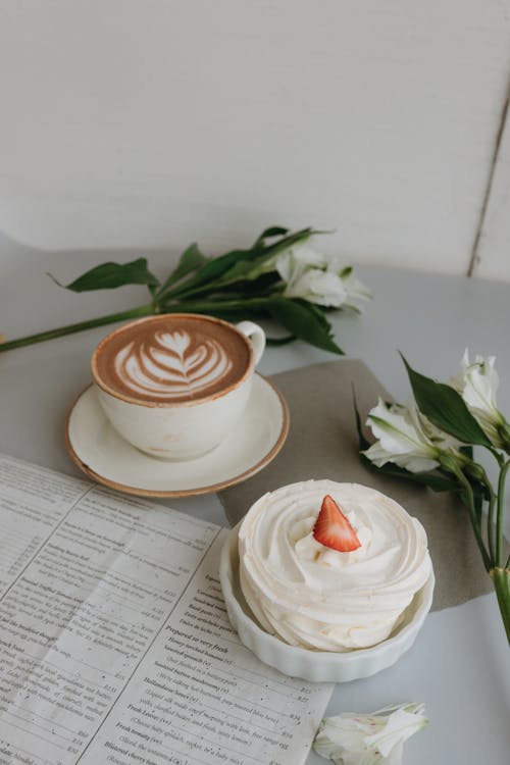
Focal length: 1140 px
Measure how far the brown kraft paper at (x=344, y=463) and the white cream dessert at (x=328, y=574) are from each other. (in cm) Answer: 15.7 centimeters
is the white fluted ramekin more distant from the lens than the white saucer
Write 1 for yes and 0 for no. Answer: 0
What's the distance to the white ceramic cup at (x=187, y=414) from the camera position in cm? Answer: 71.4 centimeters
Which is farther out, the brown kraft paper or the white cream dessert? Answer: the brown kraft paper
